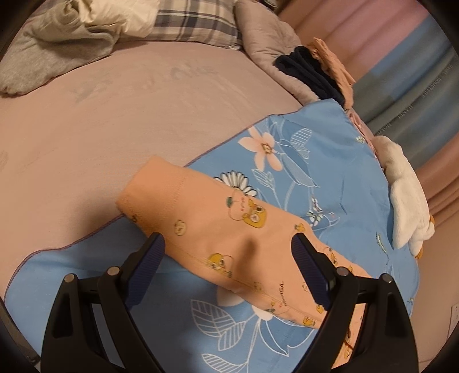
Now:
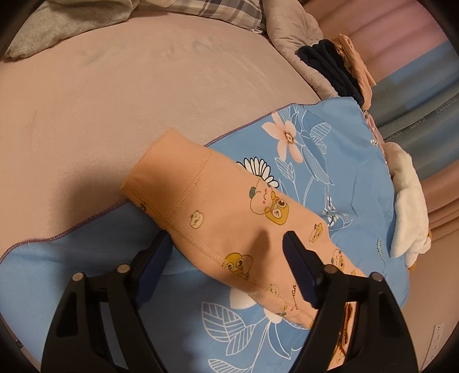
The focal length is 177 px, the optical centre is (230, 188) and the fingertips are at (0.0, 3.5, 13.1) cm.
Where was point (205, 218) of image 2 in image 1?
[188, 226]
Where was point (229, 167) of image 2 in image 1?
[206, 182]
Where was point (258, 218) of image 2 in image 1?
[237, 223]
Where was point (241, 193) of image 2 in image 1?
[219, 203]
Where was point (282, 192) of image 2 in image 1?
[260, 199]
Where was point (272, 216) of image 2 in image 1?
[249, 221]
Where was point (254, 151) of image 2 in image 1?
[231, 165]
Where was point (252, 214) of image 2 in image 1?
[231, 220]
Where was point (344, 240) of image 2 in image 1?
[334, 238]
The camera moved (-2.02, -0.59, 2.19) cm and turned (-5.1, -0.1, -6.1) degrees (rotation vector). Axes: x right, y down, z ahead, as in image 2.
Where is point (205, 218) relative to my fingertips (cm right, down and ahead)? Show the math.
Same point in image 1: (188, 226)
Lens distortion: too large to triangulate
Depth by eye ~ 11.8 cm
Right of the camera = (x - centre x) * depth / focal length = (205 - 230) * 11.8 / 177 = -1.7 cm
Down from the camera = (y - centre y) * depth / focal length = (218 - 188) * 11.8 / 177 = 2.0 cm
Offset = (right, down, depth) - fingertips = (-1.7, 2.0, 11.8) - (0.0, 3.5, 13.1) = (-1.7, -1.5, -1.3) cm
Between the fingers? maybe
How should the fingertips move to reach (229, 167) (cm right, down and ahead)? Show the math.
Same point in image 1: (206, 182)
Lens distortion: small
Corrected for the turn = (206, 182) rotated by (5.1, 0.1, 6.1) degrees = (208, 164)
Disparity in x = 208 - 229 = -21 px
Pixels from centre = 208 - 230 = -22 px
Depth = (focal length * move right - pixels from centre * move ahead) / disparity = (177 * (-2.02) - (-22) * 2.19) / (-21) = (-357.54 - (-48.18)) / (-21) = -309.36 / (-21) = 14.7 cm
Right of the camera = (x - centre x) * depth / focal length = (229 - 230) * 14.7 / 177 = -0.1 cm
Down from the camera = (y - centre y) * depth / focal length = (167 - 188) * 14.7 / 177 = -1.7 cm
Offset = (right, down, depth) - fingertips = (-0.1, -1.7, 14.7) - (0.0, 3.5, 13.1) = (-0.1, -5.2, 1.6) cm
Between the fingers? no
